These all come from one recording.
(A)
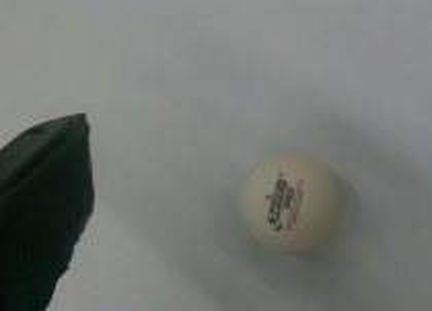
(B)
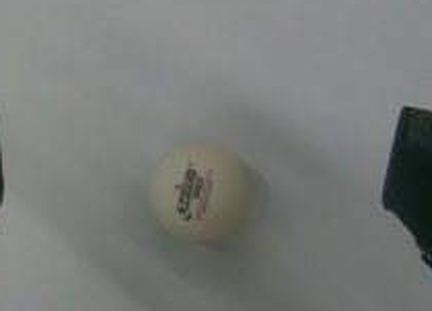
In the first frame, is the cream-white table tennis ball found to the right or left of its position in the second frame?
right
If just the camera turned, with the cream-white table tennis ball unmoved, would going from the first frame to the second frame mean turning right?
yes
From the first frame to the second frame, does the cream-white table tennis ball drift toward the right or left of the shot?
left
